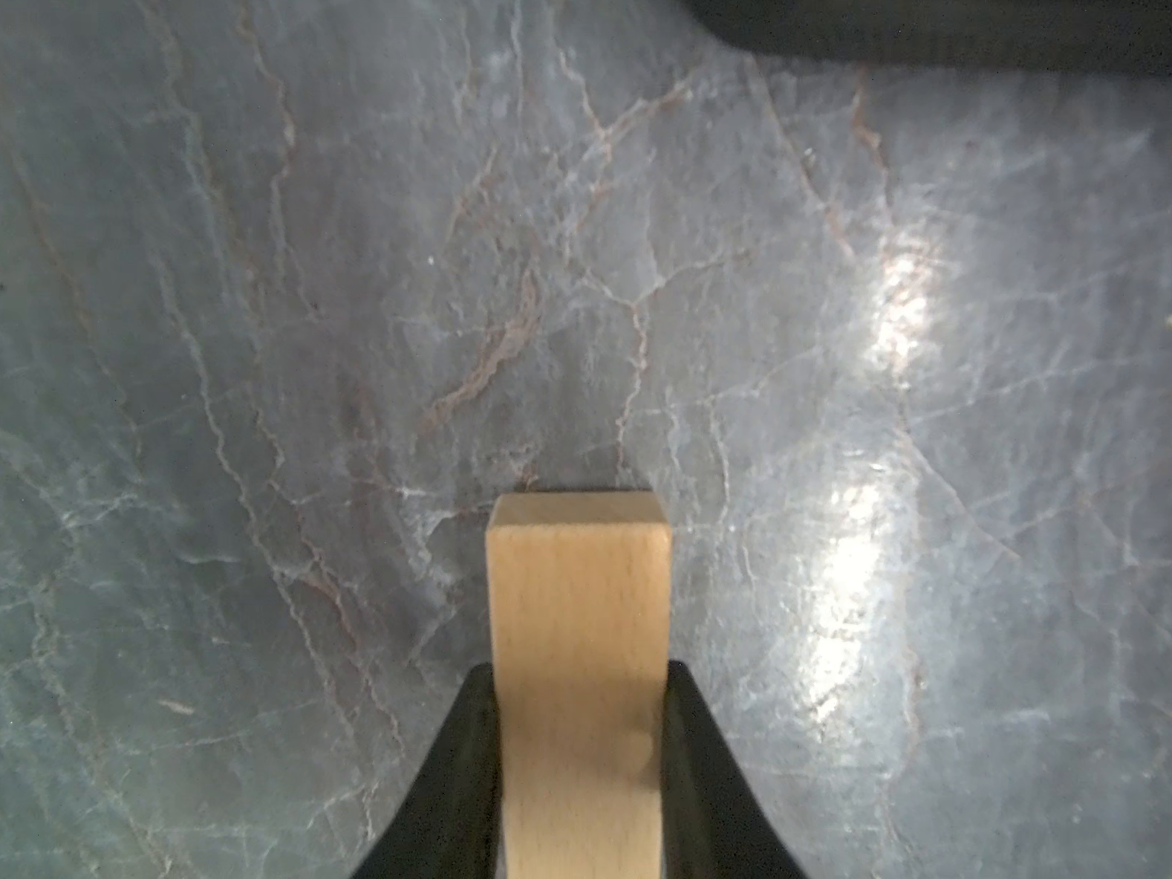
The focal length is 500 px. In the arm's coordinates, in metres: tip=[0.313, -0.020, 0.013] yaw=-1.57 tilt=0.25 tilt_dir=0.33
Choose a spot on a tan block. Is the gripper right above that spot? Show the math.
Tan block: pixel (584, 683)
Spot straight below the gripper: (588, 704)
Offset right in the picture ≈ 0.000 m
Offset up in the picture ≈ 0.013 m
Picture right, in the arm's axes = (cos(yaw), sin(yaw)) = (cos(-1.57), sin(-1.57)) = (0.001, -1.000)
Picture up, in the arm's axes = (-sin(yaw), cos(yaw)) = (1.000, 0.001)
Move = offset right × picture right + offset up × picture up = 0.000 × (0.001, -1.000) + 0.013 × (1.000, 0.001) = (0.013, 0.000) m
New position = tip + move = (0.313, -0.020) + (0.013, 0.000) = (0.326, -0.020) m
Length of the move = √(0.013² + 0.000²) = 0.013 m
Lined up (within 0.02 m)? 0.013 < 0.02, so yes
